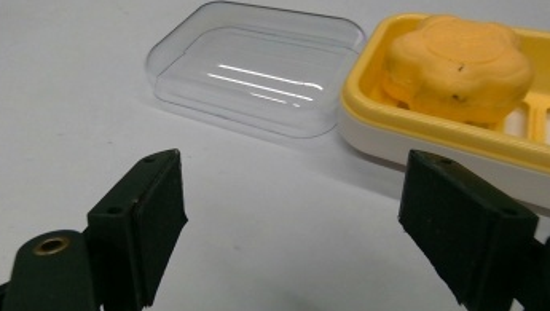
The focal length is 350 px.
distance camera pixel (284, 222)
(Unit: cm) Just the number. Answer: 16.0
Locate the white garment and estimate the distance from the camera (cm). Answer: no white garment in this image
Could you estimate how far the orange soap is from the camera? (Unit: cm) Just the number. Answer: 15.2
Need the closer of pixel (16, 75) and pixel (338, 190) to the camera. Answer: pixel (338, 190)
